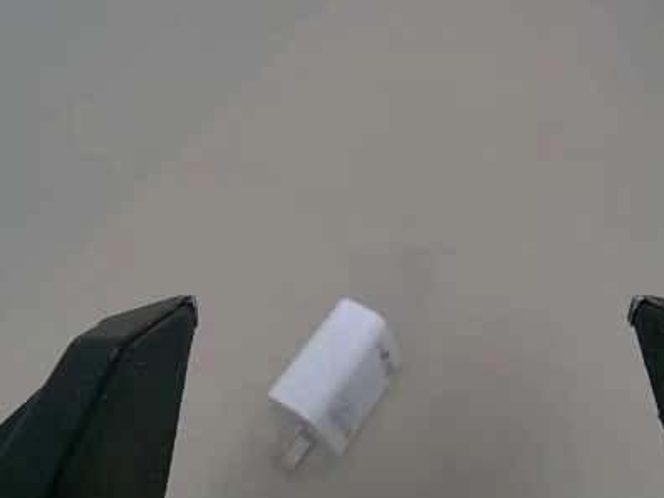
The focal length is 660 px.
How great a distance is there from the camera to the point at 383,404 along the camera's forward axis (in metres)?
0.224

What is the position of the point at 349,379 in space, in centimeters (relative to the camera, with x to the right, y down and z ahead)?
(0.6, 4.0, 20.2)

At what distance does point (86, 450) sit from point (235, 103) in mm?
302

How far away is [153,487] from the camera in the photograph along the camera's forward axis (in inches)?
3.20

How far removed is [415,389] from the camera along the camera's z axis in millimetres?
223

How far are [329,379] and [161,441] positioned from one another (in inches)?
4.68

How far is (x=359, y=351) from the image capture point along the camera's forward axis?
20.4 centimetres

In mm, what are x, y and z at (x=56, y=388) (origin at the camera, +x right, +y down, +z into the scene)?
(-29, 15, 69)

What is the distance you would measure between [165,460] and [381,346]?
0.129 meters

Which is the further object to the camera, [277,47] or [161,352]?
[277,47]

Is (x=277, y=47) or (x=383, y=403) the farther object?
(x=277, y=47)

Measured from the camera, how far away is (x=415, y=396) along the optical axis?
0.221m

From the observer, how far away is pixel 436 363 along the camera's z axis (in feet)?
0.741

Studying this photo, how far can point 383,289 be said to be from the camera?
9.98 inches

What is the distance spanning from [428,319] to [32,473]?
190 millimetres

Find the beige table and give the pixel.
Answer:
(565, 116)

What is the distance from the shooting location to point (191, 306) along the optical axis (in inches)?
4.03
